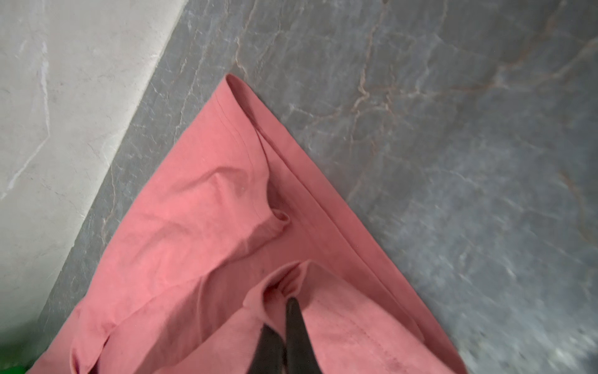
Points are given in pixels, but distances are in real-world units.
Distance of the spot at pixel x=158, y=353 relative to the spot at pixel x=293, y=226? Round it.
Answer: I get 0.20m.
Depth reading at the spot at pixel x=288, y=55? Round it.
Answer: About 0.17m from the camera.
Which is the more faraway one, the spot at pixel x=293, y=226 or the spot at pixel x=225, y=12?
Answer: Probably the spot at pixel x=225, y=12.
